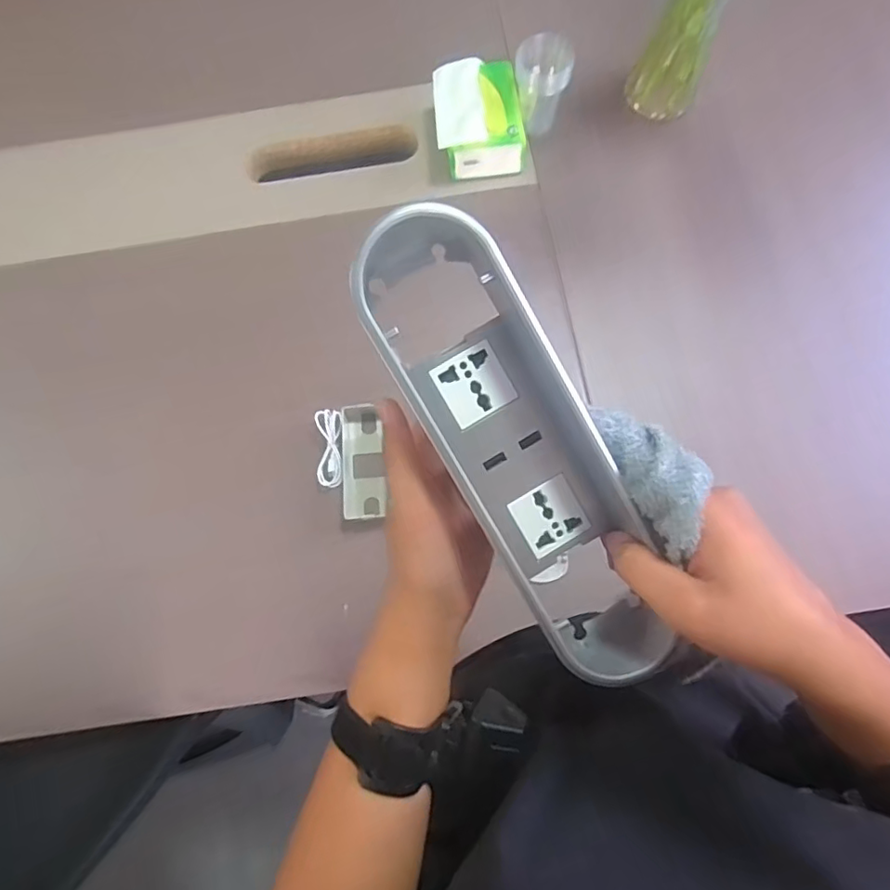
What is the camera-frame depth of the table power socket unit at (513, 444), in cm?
28.7
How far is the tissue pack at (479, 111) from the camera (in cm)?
79.7
